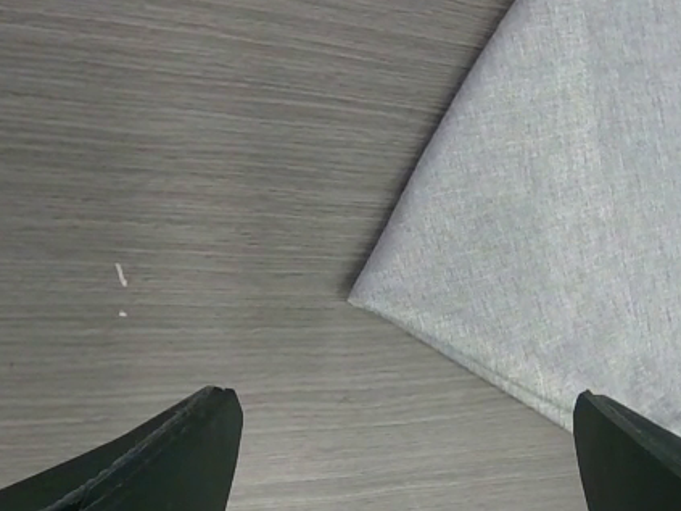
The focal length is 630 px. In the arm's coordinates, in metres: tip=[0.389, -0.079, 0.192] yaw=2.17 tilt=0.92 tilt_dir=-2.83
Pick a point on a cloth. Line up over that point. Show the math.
Cloth: at (596, 232)
Where the gripper would land: (284, 359)
Gap right in the image ~ 0.181 m
Gap up in the image ~ 0.070 m
Image right, in the arm's axes = (cos(yaw), sin(yaw)) = (cos(2.17), sin(2.17)) = (-0.564, 0.826)
Image up, in the arm's axes = (-sin(yaw), cos(yaw)) = (-0.826, -0.564)
Move = gap right * image right + gap up * image up = 0.181 * (-0.564, 0.826) + 0.070 * (-0.826, -0.564) = (-0.160, 0.110) m
New position = tip + move = (0.389, -0.079) + (-0.160, 0.110) = (0.229, 0.031) m
Length of the move = sqrt((-0.160)**2 + 0.110**2) = 0.194 m
Lined up to begin with (within 0.02 m)? 0.194 >= 0.02, so no
